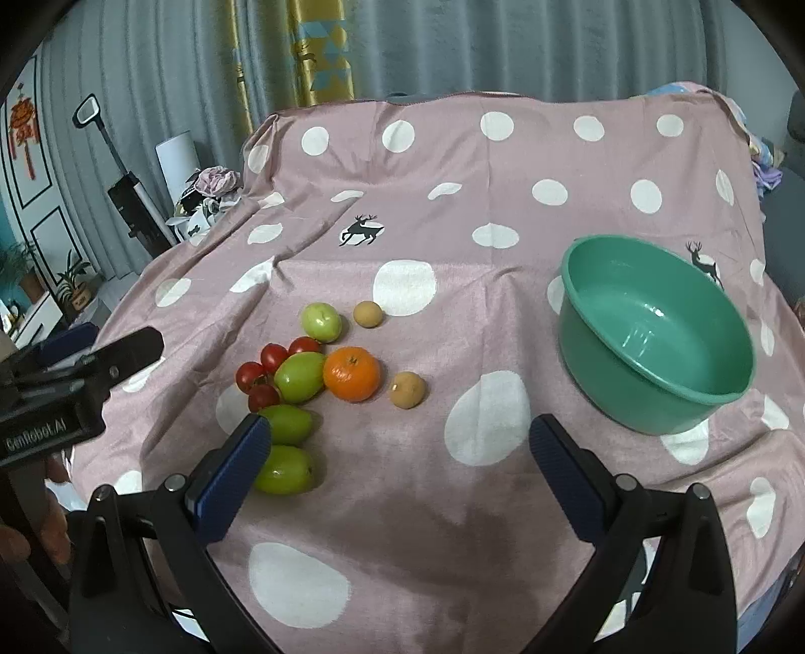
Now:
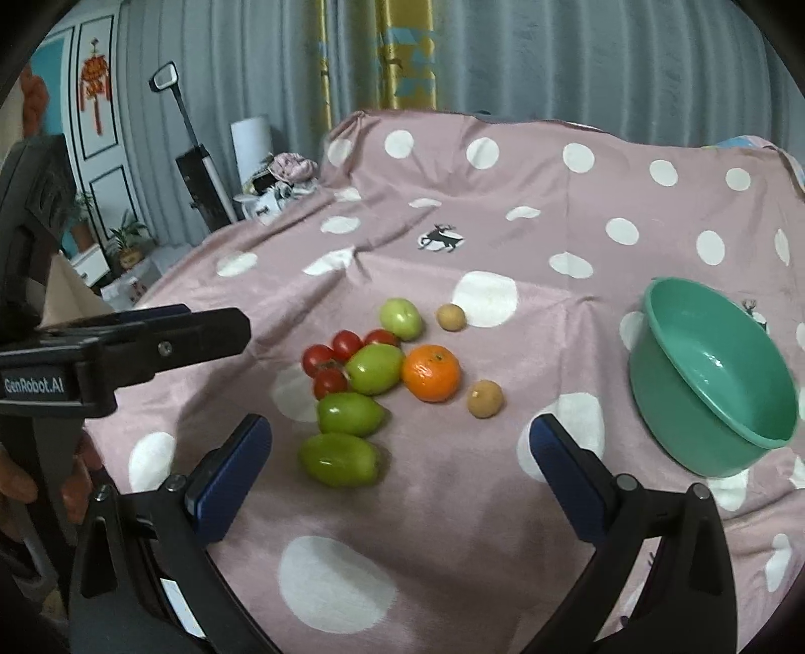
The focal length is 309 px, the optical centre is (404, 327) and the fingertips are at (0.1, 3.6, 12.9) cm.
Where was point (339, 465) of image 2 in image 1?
[278, 475]
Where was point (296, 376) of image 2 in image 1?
[234, 396]
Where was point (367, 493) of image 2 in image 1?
[307, 497]
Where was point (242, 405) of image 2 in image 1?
[193, 432]
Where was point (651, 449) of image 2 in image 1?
[591, 414]
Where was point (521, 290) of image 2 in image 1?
[438, 272]
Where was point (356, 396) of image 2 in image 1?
[285, 407]
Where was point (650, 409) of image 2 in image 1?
[582, 376]
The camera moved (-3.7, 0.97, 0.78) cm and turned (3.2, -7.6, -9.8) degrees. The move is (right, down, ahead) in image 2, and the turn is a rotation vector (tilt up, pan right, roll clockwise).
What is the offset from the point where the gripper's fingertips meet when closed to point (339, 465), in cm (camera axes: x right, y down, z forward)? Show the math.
In image 1: (278, 475)
Lens distortion: too large to triangulate
Estimated depth ≈ 16.4 cm
Right of the camera ≈ -3.8 cm
Down from the camera ≈ 8.0 cm
From the fingertips = (right, down, depth) - fingertips = (-3.8, 8.0, 16.4) - (0.1, 3.6, 12.9) = (-3.9, 4.4, 3.5) cm
Would closing now pinch that exact spot? no
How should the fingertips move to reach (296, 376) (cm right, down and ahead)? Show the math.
In image 1: (234, 396)
Lens distortion: too large to triangulate
Estimated depth ≈ 25.5 cm
Right of the camera ≈ -9.4 cm
Down from the camera ≈ 4.2 cm
From the fingertips = (right, down, depth) - fingertips = (-9.4, 4.2, 25.5) - (0.1, 3.6, 12.9) = (-9.5, 0.6, 12.6) cm
Would closing now pinch that exact spot? no
